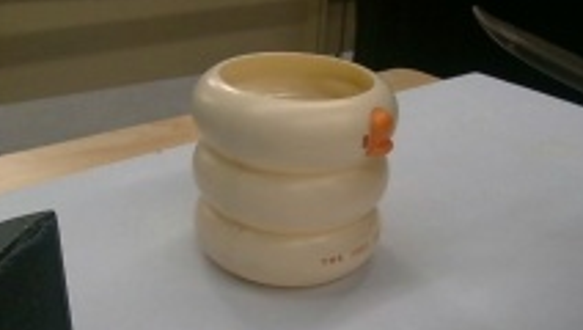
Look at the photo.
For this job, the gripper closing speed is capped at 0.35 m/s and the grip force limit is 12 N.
Prompt: The cup located at <292, 169> — depth? No need to be exact.
Response: 272 mm

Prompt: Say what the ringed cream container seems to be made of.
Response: It seems to be made of smooth, glossy plastic or glazed ceramic.

Prompt: What's nearer the camera in this picture, the point at <479, 232> or the point at <353, 312>?
Response: the point at <353, 312>

Prompt: What's the depth of the point at <347, 45> in this frame? No need to be exact.
Response: 2077 mm

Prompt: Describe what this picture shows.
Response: A cream, open-topped container shaped like three stacked rings, with an orange detail on its side, stands on a white surface with a dark object at the lower left.

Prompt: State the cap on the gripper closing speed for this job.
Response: The gripper closing speed is capped at 0.35 m/s.

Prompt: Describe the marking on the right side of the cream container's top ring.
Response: a small raised orange shape

